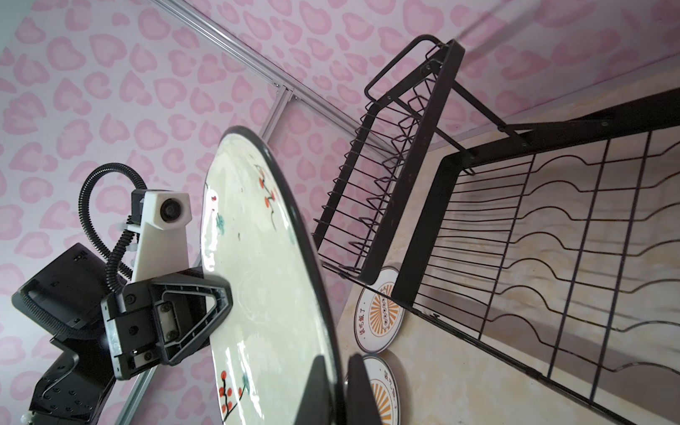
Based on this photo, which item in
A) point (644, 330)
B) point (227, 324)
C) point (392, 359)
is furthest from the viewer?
point (392, 359)

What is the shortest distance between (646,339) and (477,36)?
427mm

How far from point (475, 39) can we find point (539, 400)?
482 millimetres

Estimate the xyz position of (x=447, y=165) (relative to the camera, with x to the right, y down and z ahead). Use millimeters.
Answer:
(209, -85, 551)

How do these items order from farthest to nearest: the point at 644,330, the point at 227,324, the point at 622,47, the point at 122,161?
the point at 122,161 → the point at 622,47 → the point at 644,330 → the point at 227,324

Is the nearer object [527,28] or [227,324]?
[227,324]

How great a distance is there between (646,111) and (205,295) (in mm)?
461

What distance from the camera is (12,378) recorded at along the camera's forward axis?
0.592m

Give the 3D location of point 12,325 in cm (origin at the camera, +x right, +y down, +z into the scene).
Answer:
(-70.6, 22.6, 59.2)

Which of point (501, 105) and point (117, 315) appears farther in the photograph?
point (501, 105)

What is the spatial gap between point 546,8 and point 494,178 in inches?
8.90

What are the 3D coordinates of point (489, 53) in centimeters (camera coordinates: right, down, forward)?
(25.0, -24.9, 47.4)

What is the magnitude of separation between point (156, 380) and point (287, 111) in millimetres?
739

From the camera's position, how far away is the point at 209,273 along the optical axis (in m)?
0.231

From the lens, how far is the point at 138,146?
2.233 feet

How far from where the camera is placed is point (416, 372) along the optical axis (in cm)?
47.8

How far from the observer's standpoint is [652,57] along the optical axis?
0.377 m

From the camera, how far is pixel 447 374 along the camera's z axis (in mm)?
429

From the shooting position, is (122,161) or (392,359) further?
(122,161)

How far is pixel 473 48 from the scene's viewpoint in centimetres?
47.9

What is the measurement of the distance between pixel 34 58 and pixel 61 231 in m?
0.360

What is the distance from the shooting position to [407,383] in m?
0.486

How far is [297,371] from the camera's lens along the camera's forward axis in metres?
0.130
